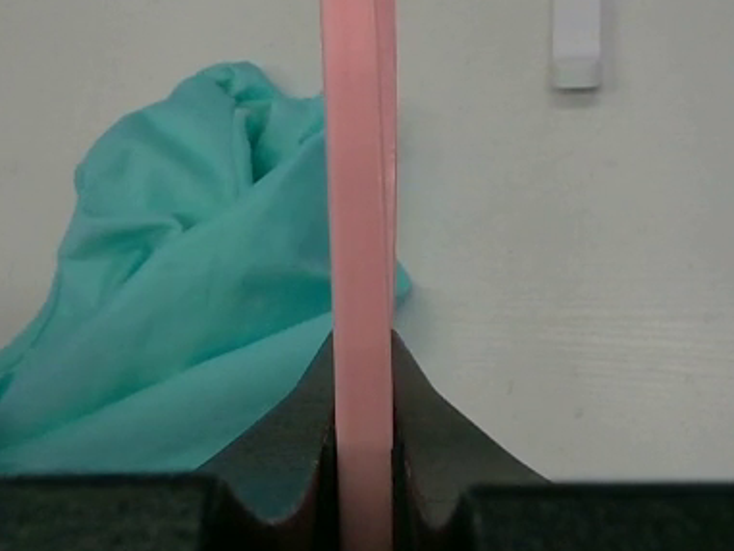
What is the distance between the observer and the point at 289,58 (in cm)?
53.3

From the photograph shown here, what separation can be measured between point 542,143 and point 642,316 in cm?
12.3

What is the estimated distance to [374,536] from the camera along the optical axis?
96 mm

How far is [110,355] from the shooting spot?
42.5 cm

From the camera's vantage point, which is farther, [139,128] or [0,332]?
[0,332]

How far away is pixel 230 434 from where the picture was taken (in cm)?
41.4

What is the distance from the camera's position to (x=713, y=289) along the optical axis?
1.382ft

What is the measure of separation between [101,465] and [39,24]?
0.376 meters

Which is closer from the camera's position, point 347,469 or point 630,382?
point 347,469

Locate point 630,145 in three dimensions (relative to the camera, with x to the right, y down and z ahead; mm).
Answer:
(160, -79, 455)

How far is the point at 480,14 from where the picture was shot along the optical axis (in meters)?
0.504

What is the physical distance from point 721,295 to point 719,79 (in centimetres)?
13.5

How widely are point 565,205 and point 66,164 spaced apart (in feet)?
1.177

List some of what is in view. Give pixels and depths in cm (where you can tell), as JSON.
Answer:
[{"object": "hanger", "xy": [355, 51]}, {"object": "t-shirt", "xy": [187, 282], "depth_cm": 41.5}]

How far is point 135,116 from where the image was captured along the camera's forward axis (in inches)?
19.49

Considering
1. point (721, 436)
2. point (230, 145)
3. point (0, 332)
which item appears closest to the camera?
point (721, 436)

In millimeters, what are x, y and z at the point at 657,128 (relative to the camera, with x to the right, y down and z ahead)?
(176, -89, 453)

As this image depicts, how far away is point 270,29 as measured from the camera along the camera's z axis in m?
0.544
